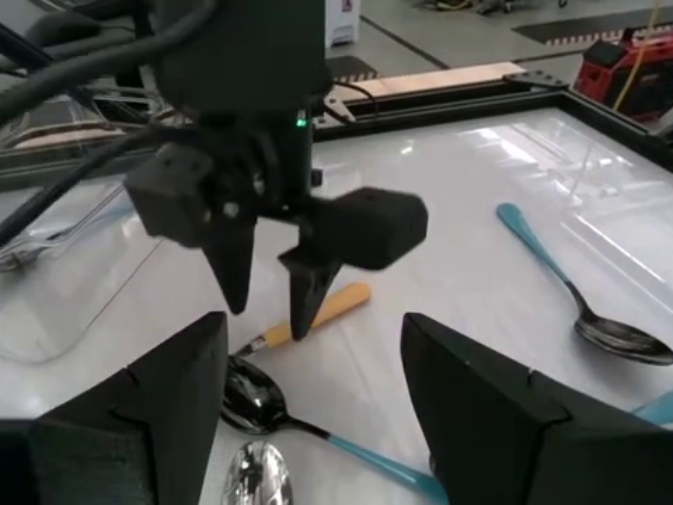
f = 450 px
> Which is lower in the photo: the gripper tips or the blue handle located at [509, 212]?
The gripper tips
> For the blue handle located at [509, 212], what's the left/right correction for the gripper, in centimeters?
Right 20.8 cm
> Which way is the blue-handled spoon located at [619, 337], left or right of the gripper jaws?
Right
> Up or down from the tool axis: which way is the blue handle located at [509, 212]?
Down
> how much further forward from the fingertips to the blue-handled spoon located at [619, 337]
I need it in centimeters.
16.0 cm
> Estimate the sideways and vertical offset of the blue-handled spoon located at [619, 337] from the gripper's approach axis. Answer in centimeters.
Right 21.5 cm and down 9.8 cm
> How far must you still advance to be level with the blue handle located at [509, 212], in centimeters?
31.0 cm
